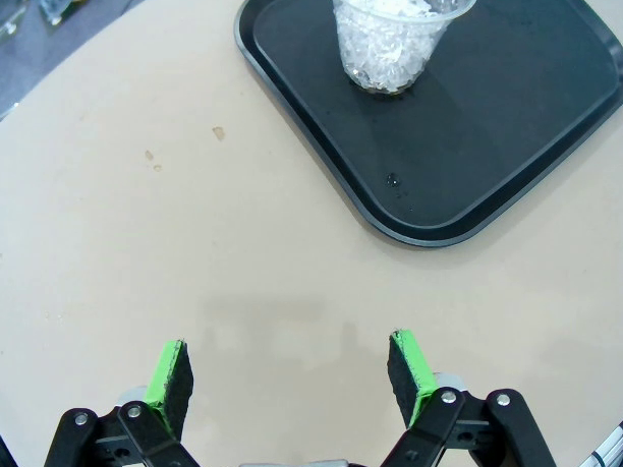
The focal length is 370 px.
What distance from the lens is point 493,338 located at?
0.765 ft

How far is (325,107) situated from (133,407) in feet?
0.756

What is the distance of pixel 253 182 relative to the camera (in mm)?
258

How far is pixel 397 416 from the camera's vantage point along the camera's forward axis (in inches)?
9.06

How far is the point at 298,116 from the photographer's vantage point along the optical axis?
25.6 cm

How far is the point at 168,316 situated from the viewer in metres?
0.249

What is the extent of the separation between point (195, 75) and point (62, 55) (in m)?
1.683

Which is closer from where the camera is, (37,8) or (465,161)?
(465,161)

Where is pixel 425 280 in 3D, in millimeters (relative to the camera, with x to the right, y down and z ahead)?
(77, 31, 242)

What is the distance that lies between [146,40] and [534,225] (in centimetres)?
36.3

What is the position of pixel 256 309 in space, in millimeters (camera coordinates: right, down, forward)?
(-38, 52, 246)

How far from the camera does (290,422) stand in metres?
0.234

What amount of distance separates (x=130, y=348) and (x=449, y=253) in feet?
0.798

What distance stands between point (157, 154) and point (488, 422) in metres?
0.273

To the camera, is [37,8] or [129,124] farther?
[37,8]

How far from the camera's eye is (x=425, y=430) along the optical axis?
8.2 cm

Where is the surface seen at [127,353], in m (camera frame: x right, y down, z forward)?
(-0.140, 0.091, 0.247)

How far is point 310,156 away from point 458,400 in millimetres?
200

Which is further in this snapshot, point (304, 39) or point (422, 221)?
point (304, 39)

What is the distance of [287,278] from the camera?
24.8 centimetres

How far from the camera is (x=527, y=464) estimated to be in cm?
6.6

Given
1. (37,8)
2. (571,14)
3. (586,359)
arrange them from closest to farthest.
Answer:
(586,359) → (571,14) → (37,8)

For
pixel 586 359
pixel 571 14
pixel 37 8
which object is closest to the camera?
pixel 586 359
